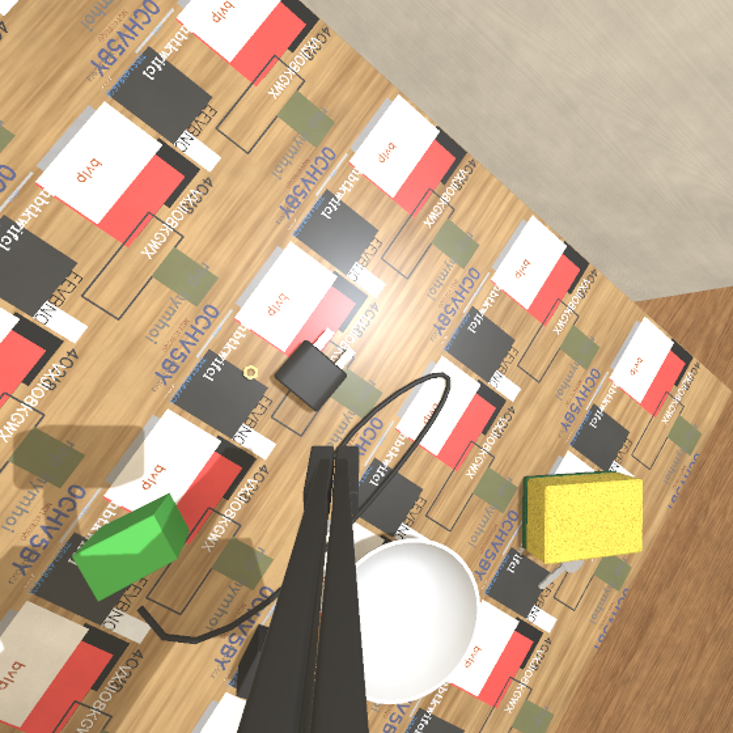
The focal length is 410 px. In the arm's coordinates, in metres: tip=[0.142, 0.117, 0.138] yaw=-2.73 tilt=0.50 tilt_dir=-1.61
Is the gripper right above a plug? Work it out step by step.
Plug: at (313, 372)
Spot straight below the gripper: (301, 410)
Error right in the picture ≈ 0.008 m
Error up in the picture ≈ 0.030 m
Picture right, in the arm's axes = (cos(yaw), sin(yaw)) = (cos(-2.73), sin(-2.73)) = (-0.916, -0.400)
Picture up, in the arm's axes = (-sin(yaw), cos(yaw)) = (0.400, -0.916)
Move = error right × picture right + error up × picture up = 0.008 × (-0.916, -0.400) + 0.030 × (0.400, -0.916) = (0.005, -0.031) m
Target = tip + move = (0.142, 0.117) + (0.005, -0.031) = (0.147, 0.086) m
Distance to move = √(0.005² + (-0.031)²) = 0.031 m
Lined up (within 0.02 m)? 0.031 ≥ 0.02, so no
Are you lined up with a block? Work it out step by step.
Block: at (132, 546)
Spot straight below the gripper: (301, 410)
Error right in the picture ≈ -0.104 m
Error up in the picture ≈ -0.074 m
Picture right, in the arm's axes = (cos(yaw), sin(yaw)) = (cos(-2.73), sin(-2.73)) = (-0.916, -0.400)
Picture up, in the arm's axes = (-sin(yaw), cos(yaw)) = (0.400, -0.916)
Move = error right × picture right + error up × picture up = -0.104 × (-0.916, -0.400) + (-0.074) × (0.400, -0.916) = (0.066, 0.109) m
Target = tip + move = (0.142, 0.117) + (0.066, 0.109) = (0.208, 0.226) m
Distance to move = √(0.066² + 0.109²) = 0.127 m
Lined up (within 0.02 m)? 0.127 ≥ 0.02, so no
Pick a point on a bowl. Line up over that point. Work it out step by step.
Bowl: at (414, 618)
Spot straight below the gripper: (301, 410)
Error right in the picture ≈ 0.093 m
Error up in the picture ≈ -0.174 m
Picture right, in the arm's axes = (cos(yaw), sin(yaw)) = (cos(-2.73), sin(-2.73)) = (-0.916, -0.400)
Picture up, in the arm's axes = (-sin(yaw), cos(yaw)) = (0.400, -0.916)
Move = error right × picture right + error up × picture up = 0.093 × (-0.916, -0.400) + (-0.174) × (0.400, -0.916) = (-0.155, 0.122) m
Target = tip + move = (0.142, 0.117) + (-0.155, 0.122) = (-0.013, 0.239) m
Distance to move = √((-0.155)² + 0.122²) = 0.197 m
Lined up already (within 0.02 m)? 0.197 ≥ 0.02, so no
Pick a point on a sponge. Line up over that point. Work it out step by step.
Sponge: at (581, 516)
Spot straight below the gripper: (301, 410)
Error right in the picture ≈ 0.231 m
Error up in the picture ≈ -0.090 m
Picture right, in the arm's axes = (cos(yaw), sin(yaw)) = (cos(-2.73), sin(-2.73)) = (-0.916, -0.400)
Picture up, in the arm's axes = (-sin(yaw), cos(yaw)) = (0.400, -0.916)
Move = error right × picture right + error up × picture up = 0.231 × (-0.916, -0.400) + (-0.090) × (0.400, -0.916) = (-0.248, -0.010) m
Target = tip + move = (0.142, 0.117) + (-0.248, -0.010) = (-0.106, 0.107) m
Distance to move = √((-0.248)² + (-0.010)²) = 0.248 m
Lined up already (within 0.02 m)? 0.248 ≥ 0.02, so no
